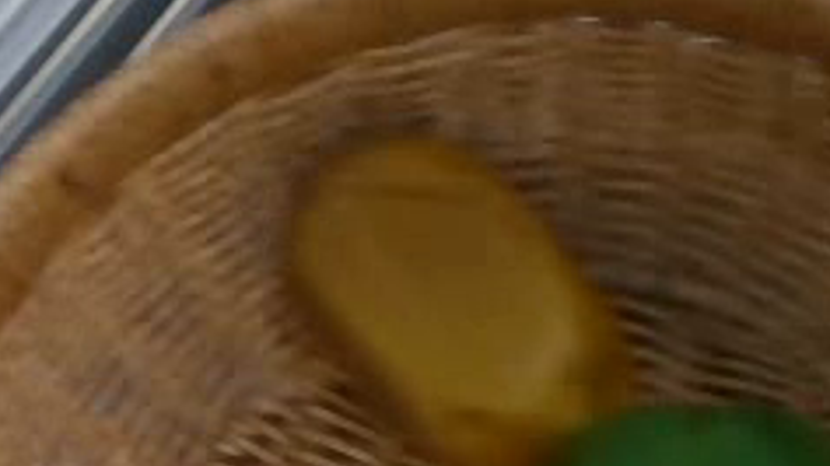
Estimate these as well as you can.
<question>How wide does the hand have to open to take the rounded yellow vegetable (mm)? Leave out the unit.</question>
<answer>48</answer>
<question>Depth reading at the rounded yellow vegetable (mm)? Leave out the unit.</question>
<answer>432</answer>
